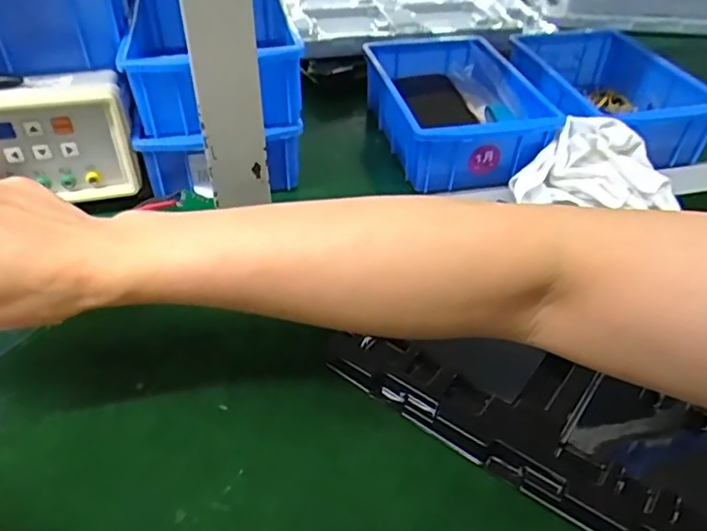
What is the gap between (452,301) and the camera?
280mm

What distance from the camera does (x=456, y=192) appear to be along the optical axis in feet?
1.707

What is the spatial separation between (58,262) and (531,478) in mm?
261

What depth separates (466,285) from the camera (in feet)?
0.900

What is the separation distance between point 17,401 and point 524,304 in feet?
0.964

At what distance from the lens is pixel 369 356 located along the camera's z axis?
35.8 cm

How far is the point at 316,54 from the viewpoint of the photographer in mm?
715

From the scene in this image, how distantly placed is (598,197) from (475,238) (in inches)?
10.43

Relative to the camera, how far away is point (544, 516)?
0.976ft

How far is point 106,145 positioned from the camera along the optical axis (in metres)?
0.465

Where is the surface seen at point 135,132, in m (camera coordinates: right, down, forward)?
(-0.171, -0.104, 0.465)

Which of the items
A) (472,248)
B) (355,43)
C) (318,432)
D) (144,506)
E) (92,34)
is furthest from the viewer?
(355,43)

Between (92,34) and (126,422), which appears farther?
(92,34)

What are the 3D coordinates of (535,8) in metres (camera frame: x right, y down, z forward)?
(0.276, -0.391, 0.900)

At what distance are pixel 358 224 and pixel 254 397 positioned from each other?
135mm

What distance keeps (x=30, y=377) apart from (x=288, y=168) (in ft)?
0.836

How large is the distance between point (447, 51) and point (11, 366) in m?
0.516

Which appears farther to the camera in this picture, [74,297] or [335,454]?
[335,454]

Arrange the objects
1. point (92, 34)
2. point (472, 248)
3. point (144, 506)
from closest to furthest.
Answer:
point (472, 248), point (144, 506), point (92, 34)

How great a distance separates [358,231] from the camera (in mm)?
275

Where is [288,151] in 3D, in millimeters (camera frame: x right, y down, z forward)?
(-55, -96, 499)

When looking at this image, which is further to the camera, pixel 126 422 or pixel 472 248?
pixel 126 422

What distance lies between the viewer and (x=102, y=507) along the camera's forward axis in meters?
0.298
